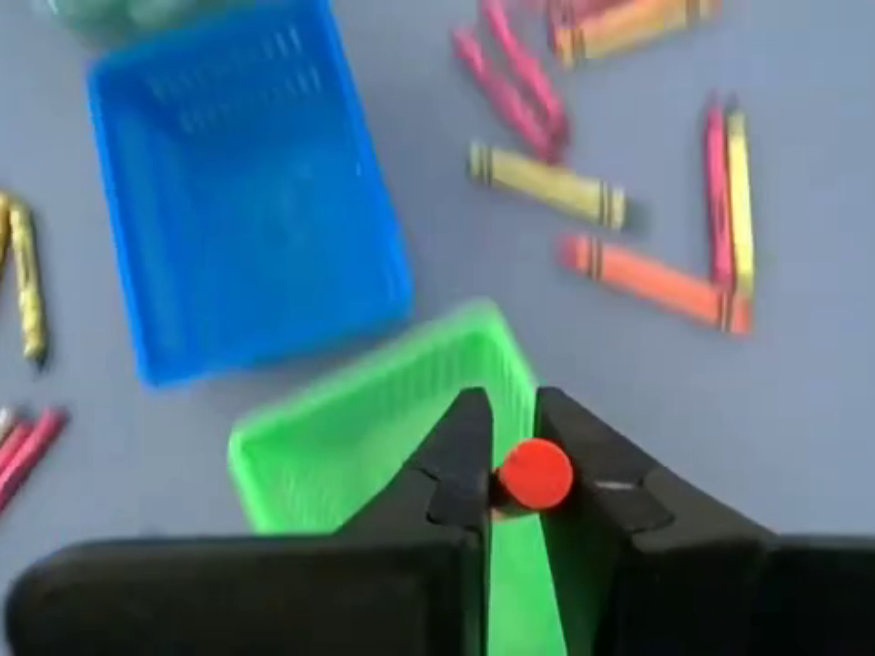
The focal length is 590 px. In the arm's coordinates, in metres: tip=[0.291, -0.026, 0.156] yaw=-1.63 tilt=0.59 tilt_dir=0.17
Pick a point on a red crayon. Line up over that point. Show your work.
Red crayon: pixel (535, 476)
Spot straight below the gripper: (535, 443)
Error right in the image ≈ 0.004 m
Error up in the image ≈ -0.008 m
Image right, in the arm's axes = (cos(yaw), sin(yaw)) = (cos(-1.63), sin(-1.63)) = (-0.059, -0.998)
Image up, in the arm's axes = (-sin(yaw), cos(yaw)) = (0.998, -0.059)
Move = error right * image right + error up * image up = 0.004 * (-0.059, -0.998) + (-0.008) * (0.998, -0.059) = (-0.008, -0.004) m
Target = tip + move = (0.291, -0.026) + (-0.008, -0.004) = (0.283, -0.030) m
Length of the move = sqrt((-0.008)^2 + (-0.004)^2) = 0.009 m
Already lined up (within 0.02 m)? 0.009 < 0.02, so yes
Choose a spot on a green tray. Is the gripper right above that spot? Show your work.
Green tray: pixel (387, 438)
Spot straight below the gripper: (535, 443)
Error right in the image ≈ -0.067 m
Error up in the image ≈ 0.002 m
Image right, in the arm's axes = (cos(yaw), sin(yaw)) = (cos(-1.63), sin(-1.63)) = (-0.059, -0.998)
Image up, in the arm's axes = (-sin(yaw), cos(yaw)) = (0.998, -0.059)
Move = error right * image right + error up * image up = -0.067 * (-0.059, -0.998) + 0.002 * (0.998, -0.059) = (0.006, 0.067) m
Target = tip + move = (0.291, -0.026) + (0.006, 0.067) = (0.297, 0.041) m
Length of the move = sqrt(0.006^2 + 0.067^2) = 0.067 m
Lined up (within 0.02 m)? 0.067 >= 0.02, so no
